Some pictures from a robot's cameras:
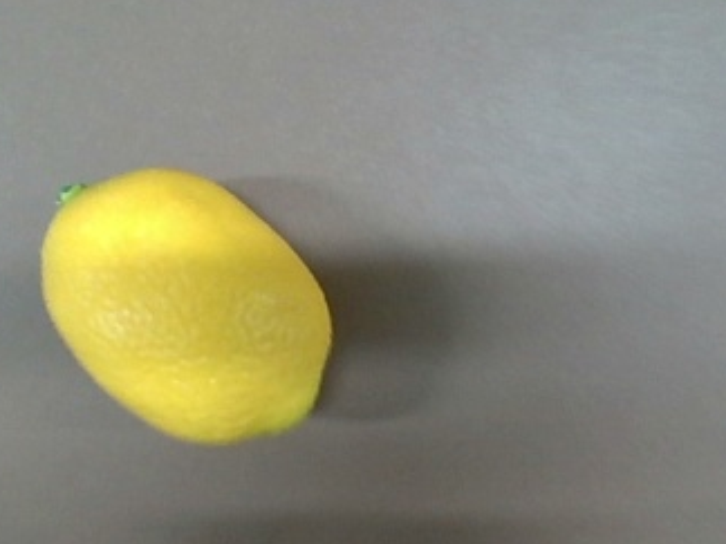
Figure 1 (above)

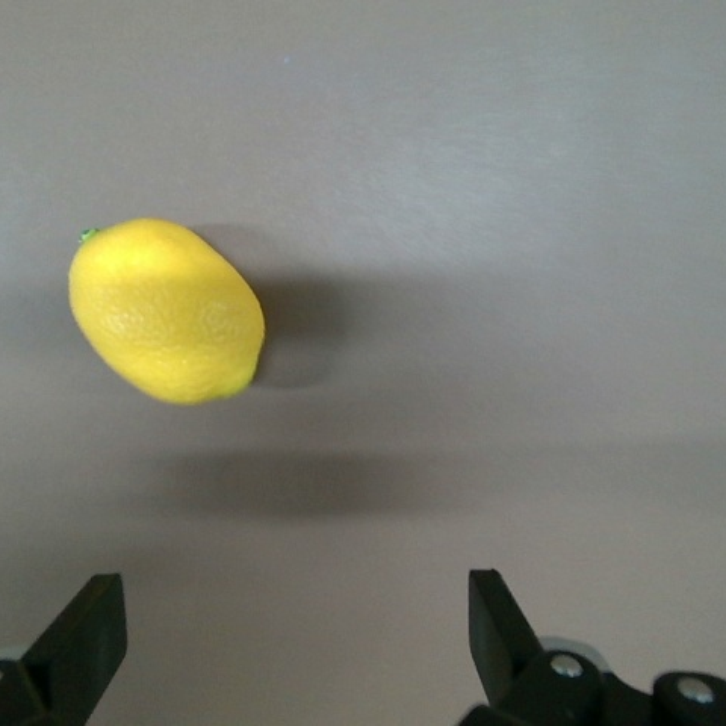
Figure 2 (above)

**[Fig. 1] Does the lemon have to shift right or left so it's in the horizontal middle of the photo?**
right

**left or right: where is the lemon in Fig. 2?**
left

